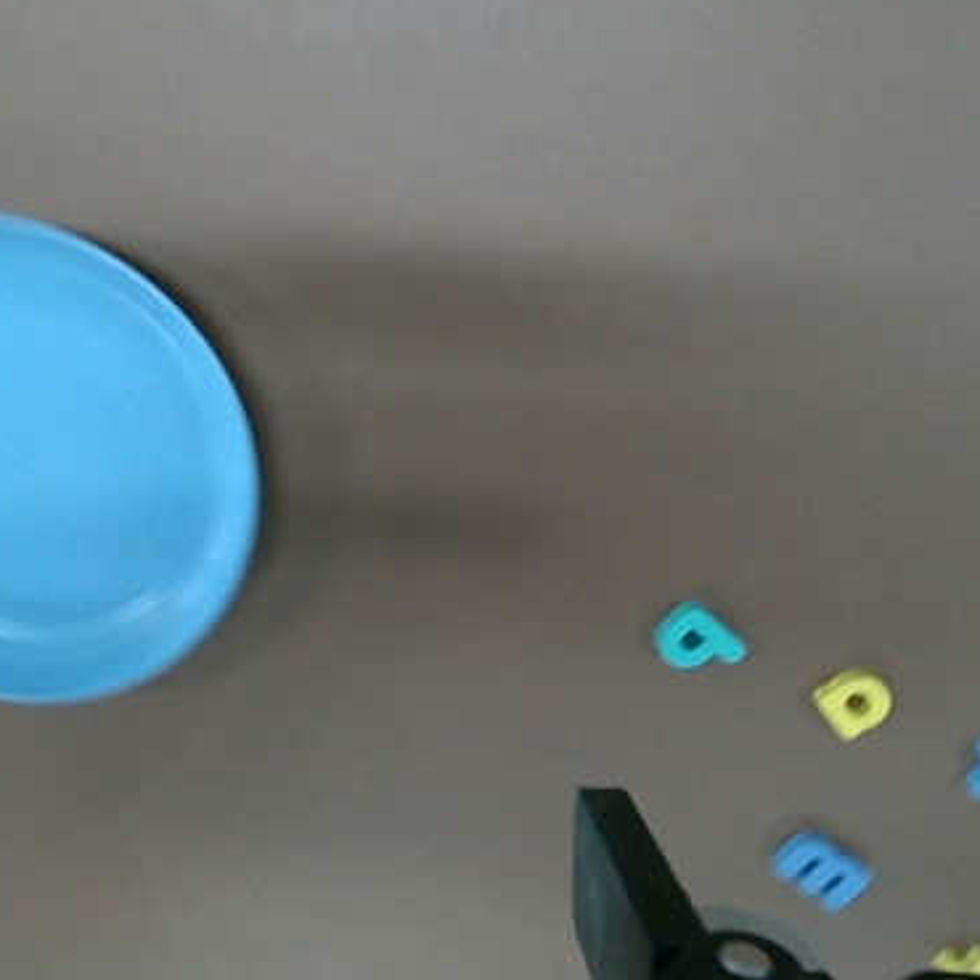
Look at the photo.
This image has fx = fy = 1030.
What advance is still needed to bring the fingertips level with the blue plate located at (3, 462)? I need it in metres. It's 0.252 m.
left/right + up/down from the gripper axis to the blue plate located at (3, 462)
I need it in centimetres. It's 12.5 cm left and 2.4 cm up.
